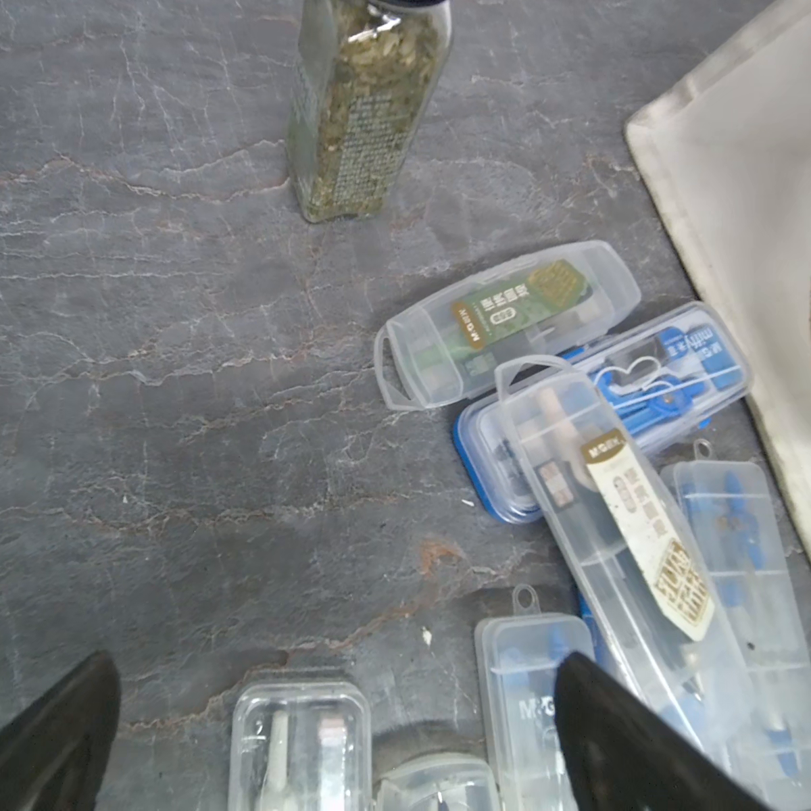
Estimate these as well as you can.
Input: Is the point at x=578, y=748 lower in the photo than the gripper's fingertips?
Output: Yes.
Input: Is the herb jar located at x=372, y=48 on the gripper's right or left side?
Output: Right, as far as I can tell.
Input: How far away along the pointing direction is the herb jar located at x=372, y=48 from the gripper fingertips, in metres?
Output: 0.109 m in the pointing direction.
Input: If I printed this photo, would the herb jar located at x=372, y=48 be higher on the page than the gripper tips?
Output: Yes.
